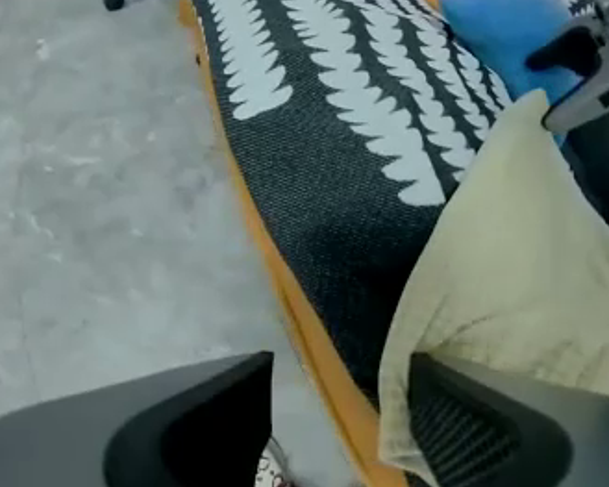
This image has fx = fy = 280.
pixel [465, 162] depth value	18.4 cm
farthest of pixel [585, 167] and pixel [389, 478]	Pixel [585, 167]
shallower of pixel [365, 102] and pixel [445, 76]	Pixel [365, 102]
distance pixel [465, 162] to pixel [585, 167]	43.1 cm
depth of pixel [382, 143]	16.0 cm
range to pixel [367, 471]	17.7 cm
